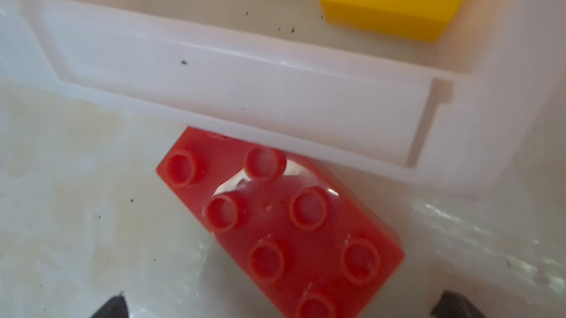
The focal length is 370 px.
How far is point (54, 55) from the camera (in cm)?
9.1
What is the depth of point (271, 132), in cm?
8.4
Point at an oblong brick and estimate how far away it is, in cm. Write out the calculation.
Position in the image: (279, 236)
Edges: (235, 262), (326, 171)
Size in pixels = √((326 - 235)² + (262 - 171)²) = 129 px
Actual size ≈ 3.2 cm
Depth = focal length · actual size / size in pixels = 370 · 3.2 / 129 = 9.2 cm
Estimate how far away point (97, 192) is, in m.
0.13
